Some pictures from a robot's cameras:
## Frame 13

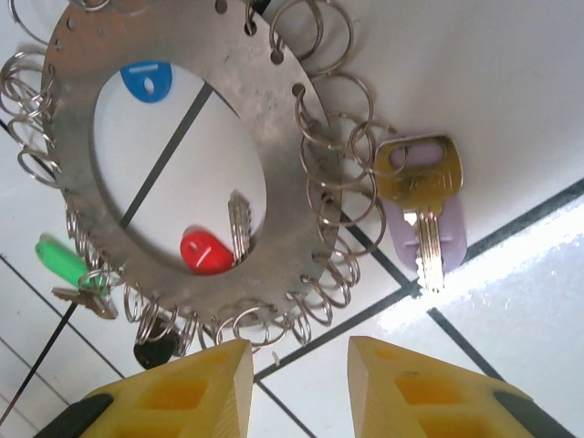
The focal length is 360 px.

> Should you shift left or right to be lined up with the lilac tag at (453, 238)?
right
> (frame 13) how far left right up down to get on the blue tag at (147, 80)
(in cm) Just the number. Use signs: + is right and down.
-5.5, -6.0
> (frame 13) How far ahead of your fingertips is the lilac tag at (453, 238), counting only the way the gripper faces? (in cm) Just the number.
3.1
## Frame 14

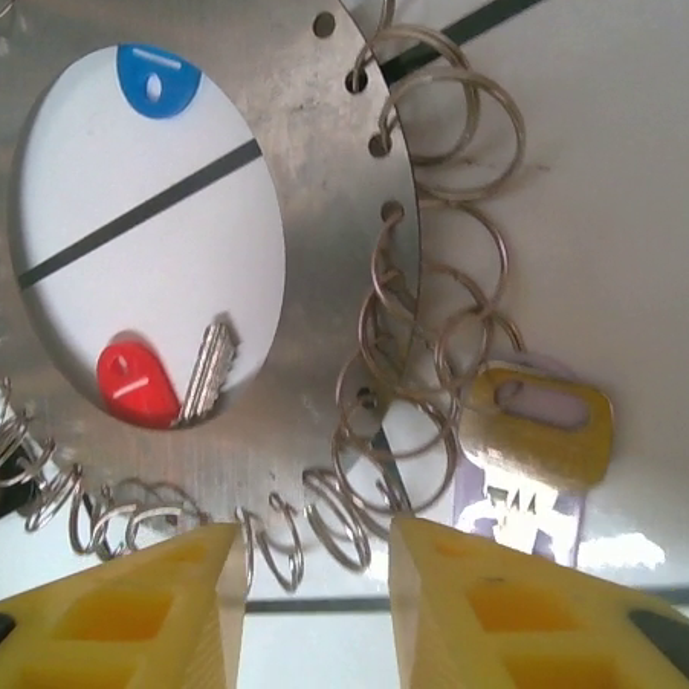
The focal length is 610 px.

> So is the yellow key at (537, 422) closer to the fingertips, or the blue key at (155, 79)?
yellow key
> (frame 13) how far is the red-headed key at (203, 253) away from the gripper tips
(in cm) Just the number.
7.7
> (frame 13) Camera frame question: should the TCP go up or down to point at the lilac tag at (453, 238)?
up
